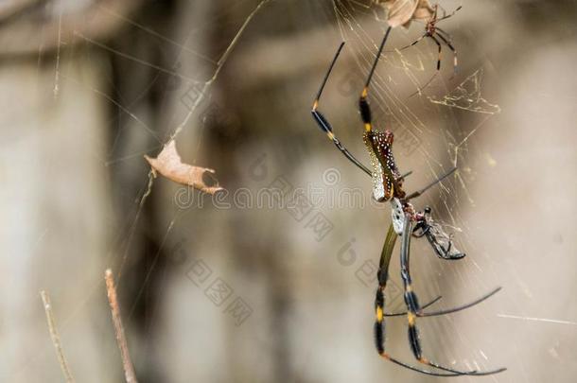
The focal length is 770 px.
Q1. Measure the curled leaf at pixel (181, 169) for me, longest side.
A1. approx. 3cm

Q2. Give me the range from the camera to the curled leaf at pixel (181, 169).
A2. approx. 24cm

